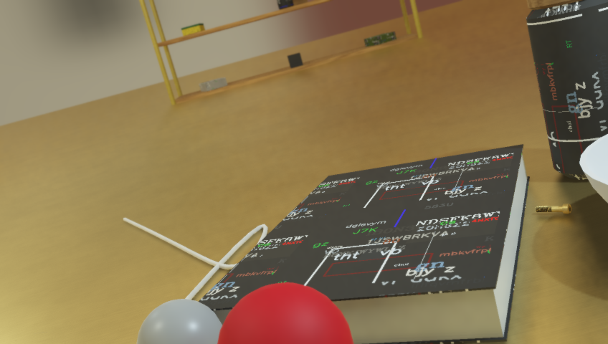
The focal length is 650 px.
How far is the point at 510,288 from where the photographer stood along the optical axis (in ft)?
1.08

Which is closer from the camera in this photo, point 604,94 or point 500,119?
point 604,94

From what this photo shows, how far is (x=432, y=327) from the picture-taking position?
30.0 cm

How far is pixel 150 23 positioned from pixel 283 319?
80.99 inches

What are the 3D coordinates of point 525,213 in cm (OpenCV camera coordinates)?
(14.4, 2.7, 42.5)

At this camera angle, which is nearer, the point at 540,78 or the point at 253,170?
the point at 540,78

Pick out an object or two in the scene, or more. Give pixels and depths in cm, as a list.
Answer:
- book [402, 249]: 35.0 cm
- bolt [555, 208]: 41.0 cm

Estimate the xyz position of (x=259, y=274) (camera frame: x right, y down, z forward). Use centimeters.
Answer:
(-2.5, 5.8, 37.0)

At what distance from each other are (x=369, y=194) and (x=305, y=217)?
5.0 cm

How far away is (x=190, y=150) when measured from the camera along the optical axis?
109.6cm

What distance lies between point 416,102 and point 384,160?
31.6 cm

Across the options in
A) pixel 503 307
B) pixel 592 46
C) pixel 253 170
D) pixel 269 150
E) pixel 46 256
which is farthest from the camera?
pixel 269 150

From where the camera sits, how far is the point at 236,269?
0.39 metres

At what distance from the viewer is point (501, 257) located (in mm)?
309

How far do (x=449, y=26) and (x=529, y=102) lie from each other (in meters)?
1.69

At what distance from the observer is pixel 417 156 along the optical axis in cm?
64.7

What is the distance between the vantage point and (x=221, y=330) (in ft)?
0.86

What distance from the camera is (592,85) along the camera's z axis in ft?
1.41
